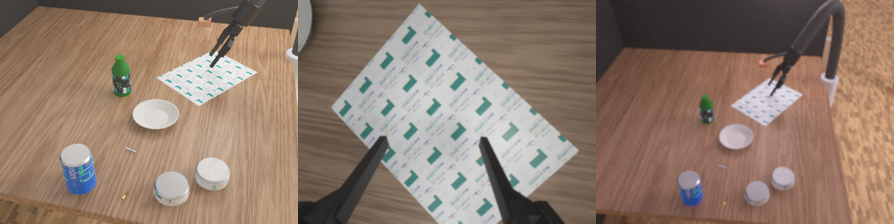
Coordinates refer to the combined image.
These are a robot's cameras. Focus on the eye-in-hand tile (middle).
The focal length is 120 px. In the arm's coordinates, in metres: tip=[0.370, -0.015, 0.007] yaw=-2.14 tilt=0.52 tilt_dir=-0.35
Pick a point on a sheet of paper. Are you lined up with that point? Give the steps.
Sheet of paper: pixel (448, 122)
Where the gripper would land: (442, 131)
Error right in the image ~ 0.009 m
Error up in the image ~ 0.013 m
Image right, in the arm's axes = (cos(yaw), sin(yaw)) = (cos(-2.14), sin(-2.14)) = (-0.539, -0.842)
Image up, in the arm's axes = (-sin(yaw), cos(yaw)) = (0.842, -0.539)
Move = error right * image right + error up * image up = 0.009 * (-0.539, -0.842) + 0.013 * (0.842, -0.539) = (0.006, -0.015) m
Goal = tip + move = (0.370, -0.015) + (0.006, -0.015) = (0.376, -0.030) m
Distance to move = sqrt(0.006**2 + (-0.015)**2) = 0.016 m
Lined up (within 0.02 m)? 0.016 < 0.02, so yes
